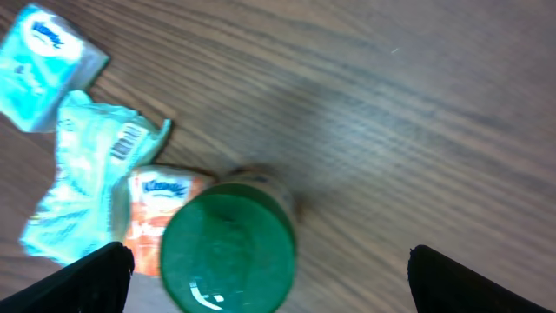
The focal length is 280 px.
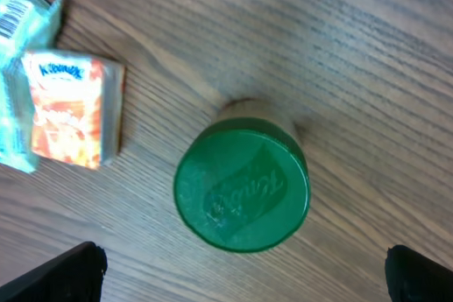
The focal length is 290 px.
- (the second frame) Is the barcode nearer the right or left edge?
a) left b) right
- a)
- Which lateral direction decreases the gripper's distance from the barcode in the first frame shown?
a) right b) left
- b)
